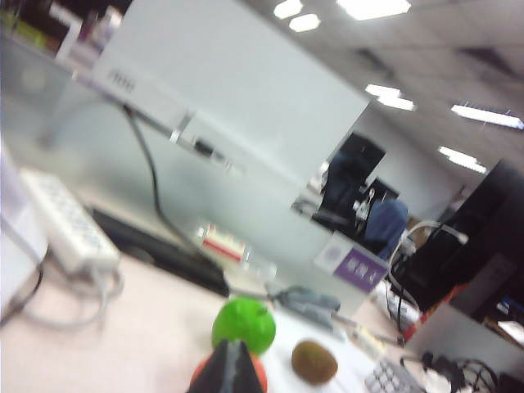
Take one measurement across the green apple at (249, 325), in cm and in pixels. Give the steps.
Physical size ~ 7.8 cm
Edges: (215, 319), (275, 330)
Size in the image = sqrt((275 - 215)**2 + (330 - 319)**2) = 61 px
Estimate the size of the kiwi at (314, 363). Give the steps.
Physical size ~ 6.6 cm
Edges: (294, 348), (332, 377)
Size in the image = sqrt((332 - 294)**2 + (377 - 348)**2) = 48 px
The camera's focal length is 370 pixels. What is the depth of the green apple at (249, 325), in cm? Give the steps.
Depth = focal length * physical size / size in the image = 370 * 7.8 / 61 = 47.3 cm
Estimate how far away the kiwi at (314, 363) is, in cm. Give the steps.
Depth = focal length * physical size / size in the image = 370 * 6.6 / 48 = 50.9 cm
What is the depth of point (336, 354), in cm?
68.7
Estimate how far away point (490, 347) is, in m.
1.03
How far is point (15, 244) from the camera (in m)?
0.36
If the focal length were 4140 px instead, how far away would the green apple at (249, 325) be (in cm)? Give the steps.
Depth = focal length * physical size / size in the image = 4140 * 7.8 / 61 = 529.4 cm
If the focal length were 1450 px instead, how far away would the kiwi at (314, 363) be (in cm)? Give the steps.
Depth = focal length * physical size / size in the image = 1450 * 6.6 / 48 = 199.4 cm
